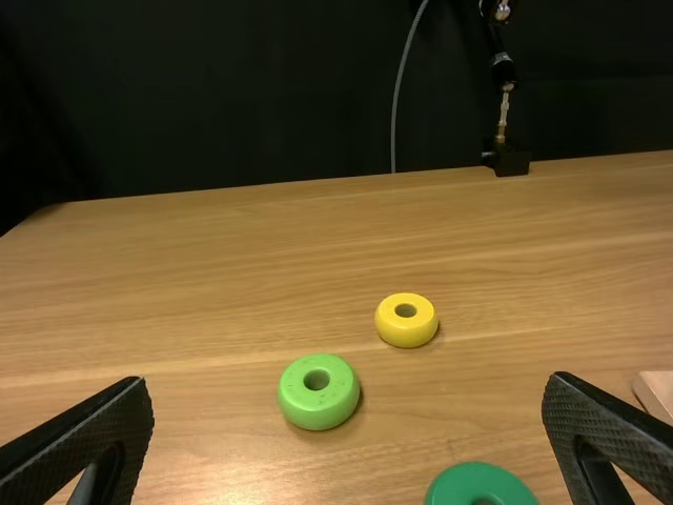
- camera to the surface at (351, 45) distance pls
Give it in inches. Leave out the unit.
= 24.1
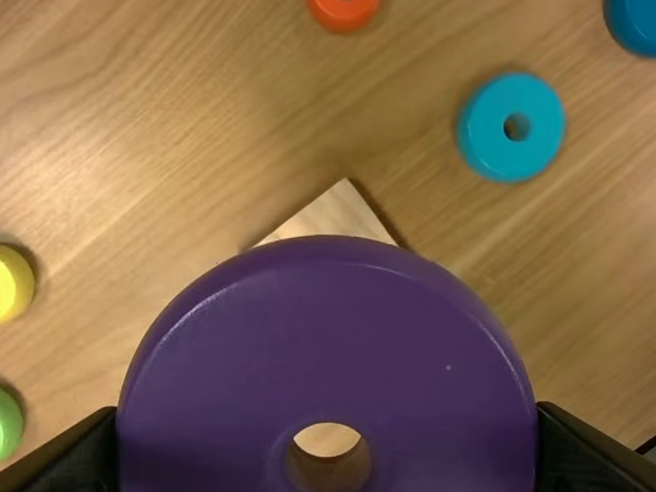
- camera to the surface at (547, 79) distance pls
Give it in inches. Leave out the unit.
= 11.8
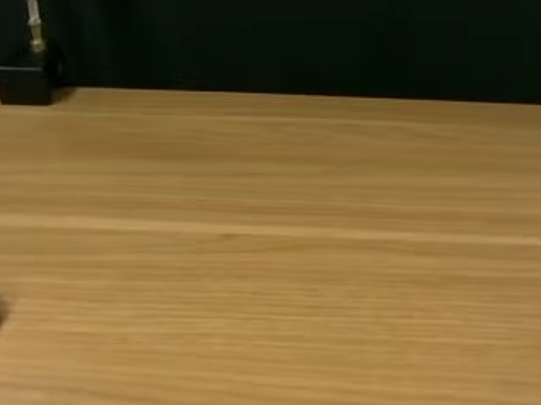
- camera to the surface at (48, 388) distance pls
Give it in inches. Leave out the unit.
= 11.8
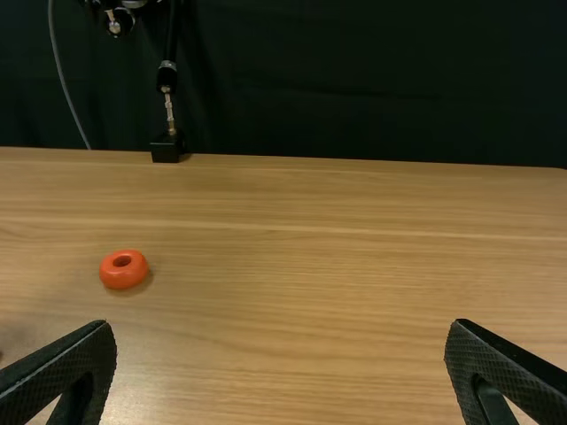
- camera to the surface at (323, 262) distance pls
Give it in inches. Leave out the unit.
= 14.3
